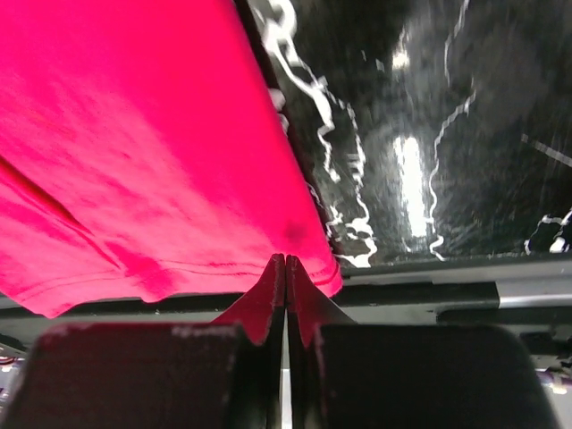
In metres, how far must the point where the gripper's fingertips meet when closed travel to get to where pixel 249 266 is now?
0.033

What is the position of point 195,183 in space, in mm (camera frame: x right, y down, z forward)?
(-36, -13, 135)

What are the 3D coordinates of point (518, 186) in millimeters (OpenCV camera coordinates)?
(83, -12, 125)

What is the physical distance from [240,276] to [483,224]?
0.383 feet

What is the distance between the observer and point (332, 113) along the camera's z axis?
111 mm

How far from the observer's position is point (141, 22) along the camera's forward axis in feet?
0.297

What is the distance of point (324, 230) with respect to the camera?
158 millimetres

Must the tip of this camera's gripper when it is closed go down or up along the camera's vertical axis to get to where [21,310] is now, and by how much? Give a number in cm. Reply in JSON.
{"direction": "down", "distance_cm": 6.0}

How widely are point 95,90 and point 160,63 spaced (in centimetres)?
2.6

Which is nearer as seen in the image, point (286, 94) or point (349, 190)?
point (286, 94)

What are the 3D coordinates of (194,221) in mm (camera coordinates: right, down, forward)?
(-42, 1, 154)

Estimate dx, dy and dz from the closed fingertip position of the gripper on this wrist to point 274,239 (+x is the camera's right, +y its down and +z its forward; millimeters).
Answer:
(-5, -10, 6)

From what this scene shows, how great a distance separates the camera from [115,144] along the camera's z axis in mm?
125

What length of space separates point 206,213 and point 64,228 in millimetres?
74

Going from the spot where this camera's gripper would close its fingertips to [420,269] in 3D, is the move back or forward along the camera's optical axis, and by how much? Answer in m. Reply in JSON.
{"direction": "forward", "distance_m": 0.029}

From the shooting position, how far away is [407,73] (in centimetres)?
9.7

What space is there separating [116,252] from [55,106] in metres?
0.085

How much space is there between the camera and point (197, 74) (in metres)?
0.100

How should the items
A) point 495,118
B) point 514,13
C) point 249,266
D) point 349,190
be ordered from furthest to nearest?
point 249,266
point 349,190
point 495,118
point 514,13

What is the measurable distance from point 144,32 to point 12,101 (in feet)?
0.192

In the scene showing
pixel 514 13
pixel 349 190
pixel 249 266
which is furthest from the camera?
pixel 249 266

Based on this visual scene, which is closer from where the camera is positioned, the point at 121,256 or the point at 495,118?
the point at 495,118

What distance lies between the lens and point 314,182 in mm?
136

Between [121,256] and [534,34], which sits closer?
[534,34]

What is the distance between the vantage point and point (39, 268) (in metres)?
0.202

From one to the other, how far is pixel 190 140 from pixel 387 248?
9.9 centimetres

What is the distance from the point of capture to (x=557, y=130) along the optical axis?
0.106m
